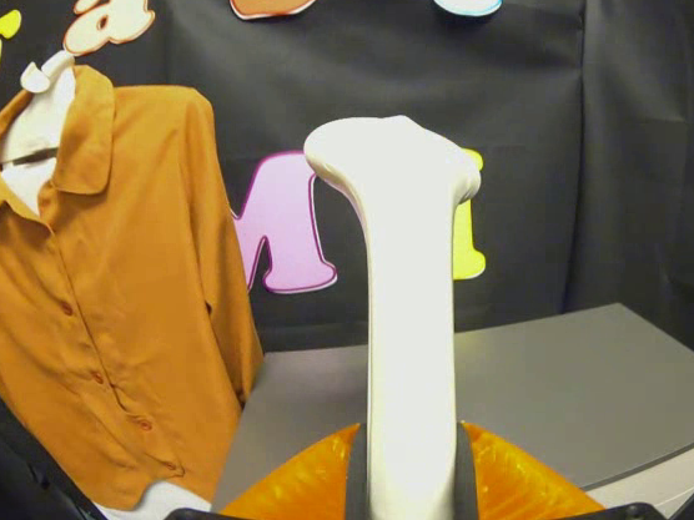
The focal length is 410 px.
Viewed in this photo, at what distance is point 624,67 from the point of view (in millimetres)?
657

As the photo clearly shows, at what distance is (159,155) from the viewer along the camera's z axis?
1.179 ft

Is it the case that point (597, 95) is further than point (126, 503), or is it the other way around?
point (597, 95)

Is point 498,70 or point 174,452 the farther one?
point 498,70

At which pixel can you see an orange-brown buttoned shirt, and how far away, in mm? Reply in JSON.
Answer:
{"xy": [99, 283], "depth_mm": 374}

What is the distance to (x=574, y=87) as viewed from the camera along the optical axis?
740 millimetres

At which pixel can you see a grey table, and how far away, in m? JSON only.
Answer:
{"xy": [593, 398], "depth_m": 0.330}

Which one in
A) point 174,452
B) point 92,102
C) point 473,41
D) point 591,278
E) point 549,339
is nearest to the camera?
point 92,102

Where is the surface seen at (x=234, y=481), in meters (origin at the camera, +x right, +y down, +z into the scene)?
(-0.109, 0.222, 0.301)

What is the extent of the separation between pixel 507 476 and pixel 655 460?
267mm

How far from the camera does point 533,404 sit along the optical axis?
351 millimetres

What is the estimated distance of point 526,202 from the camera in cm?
81.5

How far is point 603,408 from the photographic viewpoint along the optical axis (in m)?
0.310

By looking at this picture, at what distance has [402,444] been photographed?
0.114m

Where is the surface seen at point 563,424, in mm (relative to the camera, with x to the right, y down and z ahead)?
(191, 177, 308)

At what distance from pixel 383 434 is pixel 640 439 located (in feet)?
0.970

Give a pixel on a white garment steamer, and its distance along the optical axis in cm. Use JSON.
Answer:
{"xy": [406, 319], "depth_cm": 13.0}

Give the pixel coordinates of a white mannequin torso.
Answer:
[36,127]

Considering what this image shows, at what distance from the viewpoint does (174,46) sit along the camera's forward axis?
67.4 centimetres

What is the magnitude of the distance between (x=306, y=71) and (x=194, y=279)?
22.04 inches

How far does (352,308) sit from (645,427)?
0.661m
